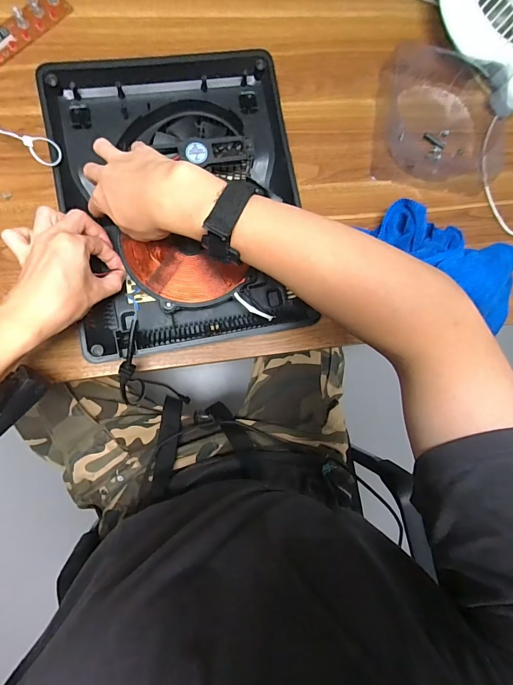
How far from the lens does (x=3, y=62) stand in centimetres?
47.6

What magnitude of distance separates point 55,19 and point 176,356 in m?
0.463

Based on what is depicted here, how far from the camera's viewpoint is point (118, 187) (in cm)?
33.9

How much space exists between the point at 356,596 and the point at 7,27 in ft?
2.354

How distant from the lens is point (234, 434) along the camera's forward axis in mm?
581

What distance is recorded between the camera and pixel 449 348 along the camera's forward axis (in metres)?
0.251

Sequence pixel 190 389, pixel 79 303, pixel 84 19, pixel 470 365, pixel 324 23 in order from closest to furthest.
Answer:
1. pixel 470 365
2. pixel 79 303
3. pixel 84 19
4. pixel 324 23
5. pixel 190 389

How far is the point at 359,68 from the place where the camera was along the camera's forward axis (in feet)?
1.802

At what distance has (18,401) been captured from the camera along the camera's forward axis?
353 mm

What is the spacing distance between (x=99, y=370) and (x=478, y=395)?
39.9 centimetres

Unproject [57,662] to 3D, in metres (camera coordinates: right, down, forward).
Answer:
(-0.127, 0.204, 0.224)

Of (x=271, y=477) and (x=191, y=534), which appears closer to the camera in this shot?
(x=191, y=534)

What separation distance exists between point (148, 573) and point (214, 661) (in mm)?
92

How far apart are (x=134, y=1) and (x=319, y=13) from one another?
0.260 m

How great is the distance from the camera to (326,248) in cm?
27.3

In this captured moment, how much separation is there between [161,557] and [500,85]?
2.436 ft

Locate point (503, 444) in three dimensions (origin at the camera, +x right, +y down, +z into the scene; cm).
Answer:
(15.4, 6.4, 22.3)

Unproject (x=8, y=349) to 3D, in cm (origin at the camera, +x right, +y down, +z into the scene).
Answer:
(-21.3, 0.7, 31.4)

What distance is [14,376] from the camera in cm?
35.2

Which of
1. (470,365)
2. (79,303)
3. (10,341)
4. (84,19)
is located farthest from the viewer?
(84,19)

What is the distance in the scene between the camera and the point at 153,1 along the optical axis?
52.1 centimetres

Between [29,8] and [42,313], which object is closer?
[42,313]
